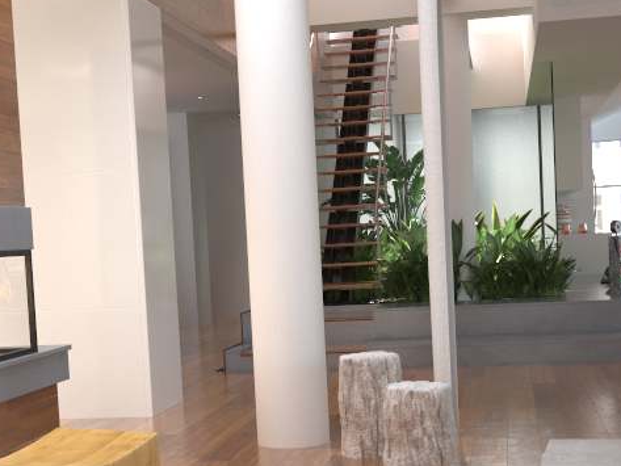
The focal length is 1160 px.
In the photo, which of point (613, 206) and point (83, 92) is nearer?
point (83, 92)

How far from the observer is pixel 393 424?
439 centimetres

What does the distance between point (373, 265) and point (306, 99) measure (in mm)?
5058

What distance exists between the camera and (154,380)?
626 centimetres

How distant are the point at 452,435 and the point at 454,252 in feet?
15.5

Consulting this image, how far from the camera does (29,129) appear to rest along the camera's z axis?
6.30m

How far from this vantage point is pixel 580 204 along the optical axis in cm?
1502

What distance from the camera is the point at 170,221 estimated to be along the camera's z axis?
6736 millimetres

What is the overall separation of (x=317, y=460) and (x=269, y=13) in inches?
75.1

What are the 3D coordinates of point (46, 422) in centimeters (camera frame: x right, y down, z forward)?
(-109, 78, 476)

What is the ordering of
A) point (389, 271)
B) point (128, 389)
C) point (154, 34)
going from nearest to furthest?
point (128, 389) → point (154, 34) → point (389, 271)

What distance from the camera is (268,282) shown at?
200 inches

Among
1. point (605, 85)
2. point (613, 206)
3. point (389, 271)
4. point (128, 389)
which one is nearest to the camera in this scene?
point (128, 389)

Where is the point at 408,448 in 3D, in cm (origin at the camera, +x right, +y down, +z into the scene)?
(37, 81, 435)

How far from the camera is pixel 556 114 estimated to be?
12.6 meters

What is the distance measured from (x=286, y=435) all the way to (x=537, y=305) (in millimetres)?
3777

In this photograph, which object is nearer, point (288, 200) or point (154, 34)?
point (288, 200)

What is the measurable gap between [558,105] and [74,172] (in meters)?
7.53

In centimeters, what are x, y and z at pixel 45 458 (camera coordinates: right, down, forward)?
(-68, 58, 293)

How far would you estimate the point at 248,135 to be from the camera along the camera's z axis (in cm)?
513

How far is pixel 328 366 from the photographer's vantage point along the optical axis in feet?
26.4

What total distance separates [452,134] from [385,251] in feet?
8.28

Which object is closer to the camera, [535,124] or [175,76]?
[175,76]
